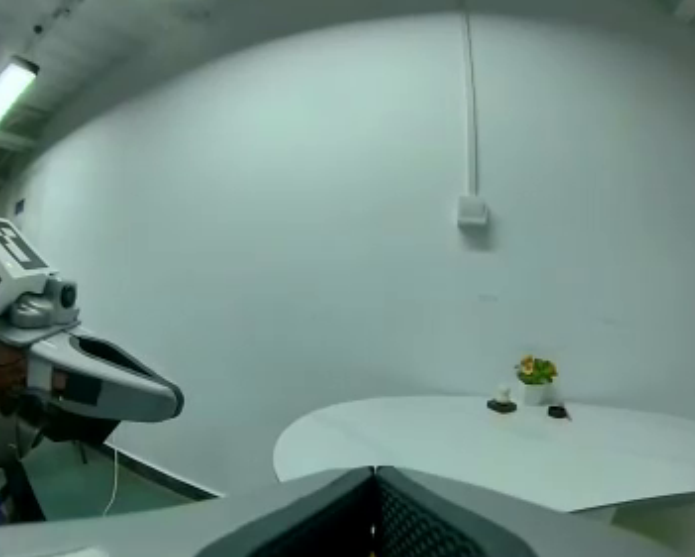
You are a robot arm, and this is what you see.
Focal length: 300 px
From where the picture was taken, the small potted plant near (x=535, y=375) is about 726 millimeters away.
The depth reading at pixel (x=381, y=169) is 993 millimeters.
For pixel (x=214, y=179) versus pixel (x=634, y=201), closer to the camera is pixel (x=634, y=201).
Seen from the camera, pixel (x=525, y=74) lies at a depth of 851 millimeters.
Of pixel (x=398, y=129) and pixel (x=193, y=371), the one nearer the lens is pixel (x=398, y=129).
